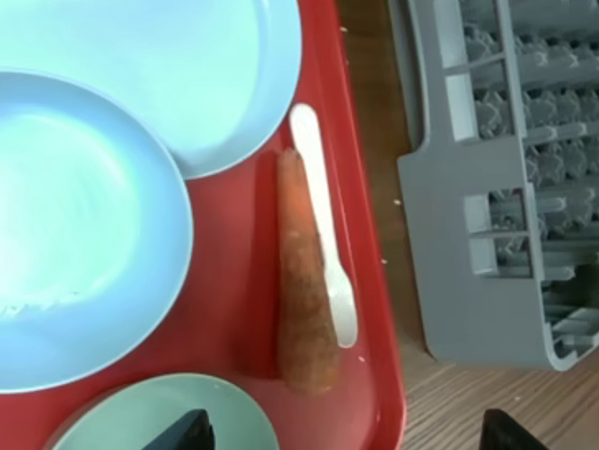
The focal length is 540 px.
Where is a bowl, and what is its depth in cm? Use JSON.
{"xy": [9, 218], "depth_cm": 22.7}
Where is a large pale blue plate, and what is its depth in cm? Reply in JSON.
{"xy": [158, 23], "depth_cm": 28.0}
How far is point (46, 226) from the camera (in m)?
0.235
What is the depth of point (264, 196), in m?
0.324
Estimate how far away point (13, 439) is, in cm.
23.5
